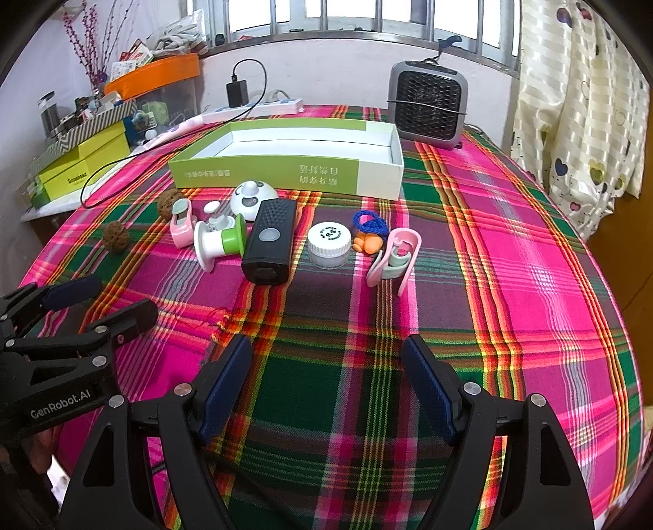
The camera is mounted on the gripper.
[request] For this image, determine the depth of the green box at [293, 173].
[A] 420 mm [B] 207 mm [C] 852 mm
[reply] B
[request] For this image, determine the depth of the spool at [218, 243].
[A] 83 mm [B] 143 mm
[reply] B
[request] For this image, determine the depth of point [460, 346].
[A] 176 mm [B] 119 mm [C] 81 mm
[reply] B
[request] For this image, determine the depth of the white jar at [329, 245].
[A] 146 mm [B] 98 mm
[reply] A
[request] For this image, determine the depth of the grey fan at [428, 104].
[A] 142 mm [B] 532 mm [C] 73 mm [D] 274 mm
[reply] D
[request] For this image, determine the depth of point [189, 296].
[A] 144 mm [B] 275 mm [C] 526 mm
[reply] A
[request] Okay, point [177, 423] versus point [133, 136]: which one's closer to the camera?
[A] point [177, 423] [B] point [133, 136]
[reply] A
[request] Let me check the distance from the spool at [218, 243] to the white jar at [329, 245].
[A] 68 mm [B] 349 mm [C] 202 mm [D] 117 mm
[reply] A
